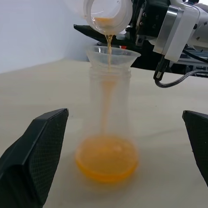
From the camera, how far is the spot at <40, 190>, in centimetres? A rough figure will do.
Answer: From the viewpoint of this photo, the spot at <40, 190> is 7 cm away.
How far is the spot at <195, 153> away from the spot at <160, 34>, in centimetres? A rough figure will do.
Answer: The vector from the spot at <195, 153> to the spot at <160, 34> has a length of 15 cm.
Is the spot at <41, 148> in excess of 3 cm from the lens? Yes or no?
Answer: yes
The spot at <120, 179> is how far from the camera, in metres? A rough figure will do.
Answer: The spot at <120, 179> is at a depth of 0.22 m.
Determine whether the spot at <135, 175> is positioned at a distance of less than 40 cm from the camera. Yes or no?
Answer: yes
